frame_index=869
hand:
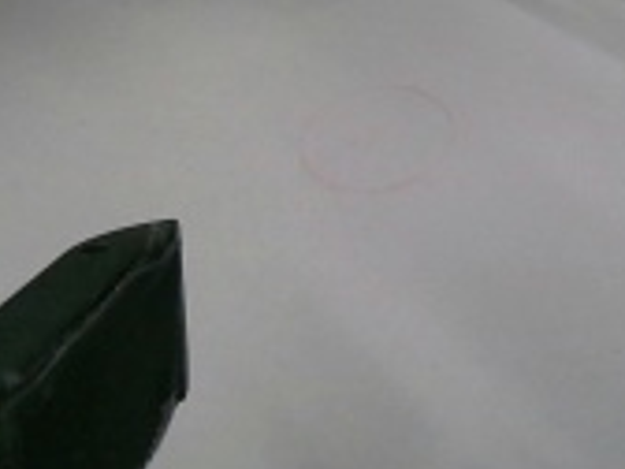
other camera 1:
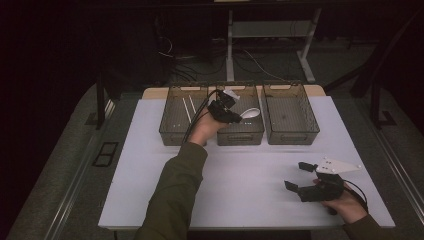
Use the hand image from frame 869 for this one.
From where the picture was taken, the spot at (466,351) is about 157 mm away.
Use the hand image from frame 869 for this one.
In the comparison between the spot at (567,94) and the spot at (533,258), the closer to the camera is the spot at (533,258).
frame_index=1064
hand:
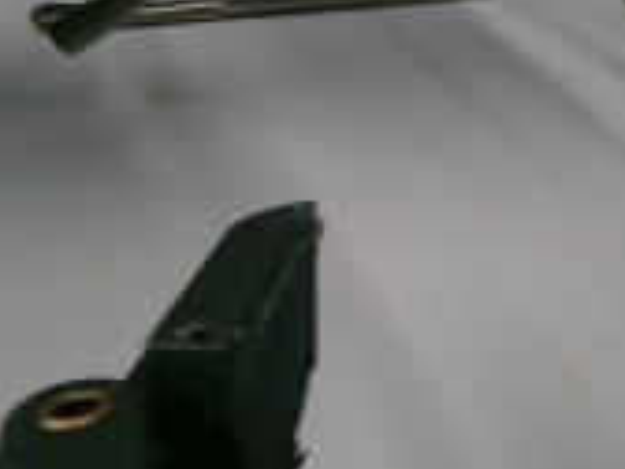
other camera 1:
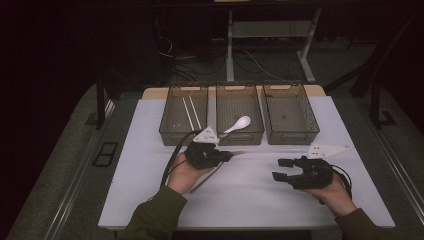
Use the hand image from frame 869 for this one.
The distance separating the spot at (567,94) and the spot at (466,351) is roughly 80 mm.
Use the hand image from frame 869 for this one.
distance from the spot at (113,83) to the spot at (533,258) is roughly 135 mm
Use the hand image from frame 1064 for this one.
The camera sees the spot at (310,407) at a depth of 215 mm.
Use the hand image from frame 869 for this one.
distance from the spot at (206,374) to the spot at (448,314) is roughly 50 mm
